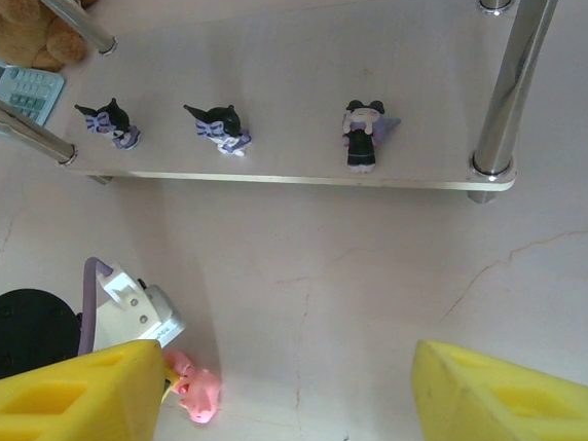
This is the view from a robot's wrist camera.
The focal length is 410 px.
<question>Could you check which is nearer to the camera, the surface at 89,142 or the surface at 556,241? Answer in a sentence.</question>
<answer>That would be the surface at 556,241.</answer>
<question>Between the surface at 551,300 and the surface at 105,214, which is at greater depth? Tell me briefly.</question>
<answer>The surface at 105,214, by depth.</answer>
<question>Compare the depth of the surface at 462,32 and the surface at 113,16; which is closer to the camera? Answer in a sentence.</question>
<answer>The surface at 462,32 is nearer the lens.</answer>
<question>How far away from the viewer does the surface at 24,118 sit? Answer in a sentence.</question>
<answer>That's 16.4 in.</answer>
<question>Kindly provide the distance between the surface at 24,118 and the surface at 551,300. Answer in a sentence.</question>
<answer>It's about 21.0 in.</answer>
